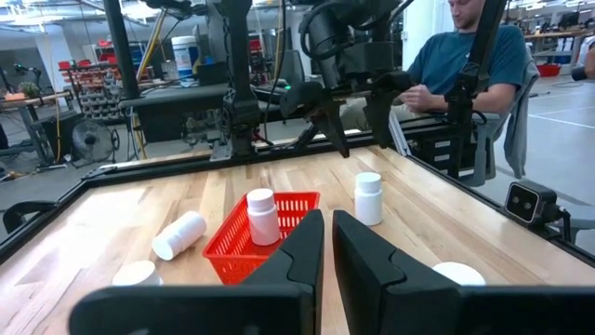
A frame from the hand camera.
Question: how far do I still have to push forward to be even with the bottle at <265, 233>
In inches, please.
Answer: 10 in

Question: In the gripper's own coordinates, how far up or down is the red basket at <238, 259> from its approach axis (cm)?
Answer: down: 15 cm

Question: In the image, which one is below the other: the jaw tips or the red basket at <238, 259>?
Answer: the red basket at <238, 259>

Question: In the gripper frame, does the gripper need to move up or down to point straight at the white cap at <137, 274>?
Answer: down

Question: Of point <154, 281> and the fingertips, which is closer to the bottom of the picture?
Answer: point <154, 281>

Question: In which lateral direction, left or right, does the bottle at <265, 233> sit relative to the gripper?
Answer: left

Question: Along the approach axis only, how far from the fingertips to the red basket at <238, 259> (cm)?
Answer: 18 cm

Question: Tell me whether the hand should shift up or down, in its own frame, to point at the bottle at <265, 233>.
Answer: down

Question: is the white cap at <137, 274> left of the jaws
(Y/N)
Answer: Y

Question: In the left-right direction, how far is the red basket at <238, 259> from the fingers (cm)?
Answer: left: 8 cm

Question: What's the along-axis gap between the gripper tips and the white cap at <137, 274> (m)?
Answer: 0.13 m

